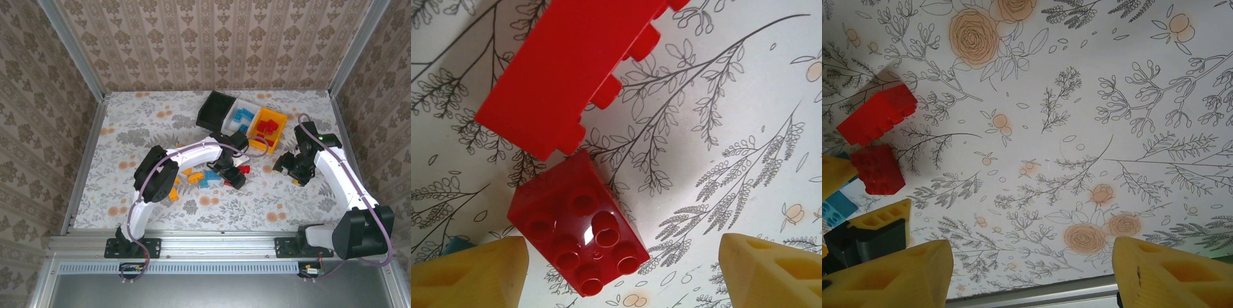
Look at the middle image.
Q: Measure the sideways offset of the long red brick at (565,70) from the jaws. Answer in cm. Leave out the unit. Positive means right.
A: -1.4
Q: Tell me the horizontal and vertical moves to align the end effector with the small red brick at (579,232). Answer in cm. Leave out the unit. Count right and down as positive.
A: -1.5, -0.9
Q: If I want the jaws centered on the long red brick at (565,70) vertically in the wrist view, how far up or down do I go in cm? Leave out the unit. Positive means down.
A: -6.4
